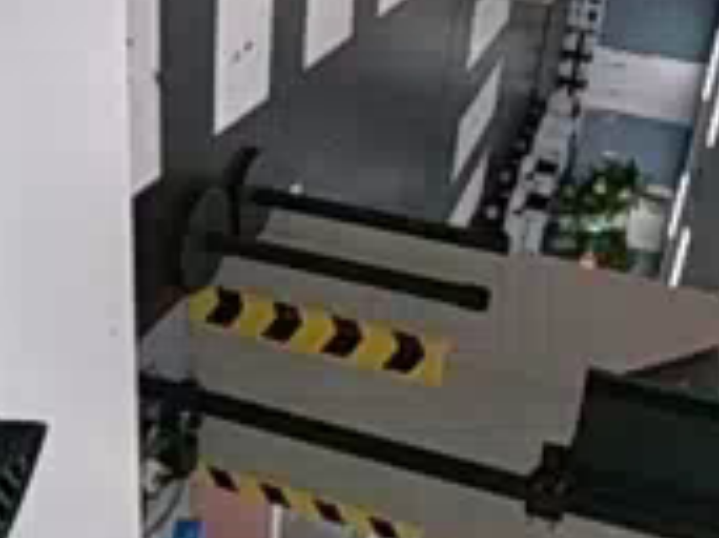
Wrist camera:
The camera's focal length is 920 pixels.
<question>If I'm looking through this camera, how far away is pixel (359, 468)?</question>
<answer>288.7 centimetres, roughly.</answer>
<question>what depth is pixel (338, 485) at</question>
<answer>293.5 centimetres or so.</answer>
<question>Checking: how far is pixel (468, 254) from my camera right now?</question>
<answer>Pixel (468, 254) sits about 328.4 centimetres away.</answer>
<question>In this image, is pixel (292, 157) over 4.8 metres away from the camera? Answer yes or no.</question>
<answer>no</answer>
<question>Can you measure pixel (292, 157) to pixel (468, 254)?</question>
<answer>Around 76.3 centimetres.</answer>
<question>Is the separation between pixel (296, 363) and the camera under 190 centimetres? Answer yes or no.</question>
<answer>no</answer>
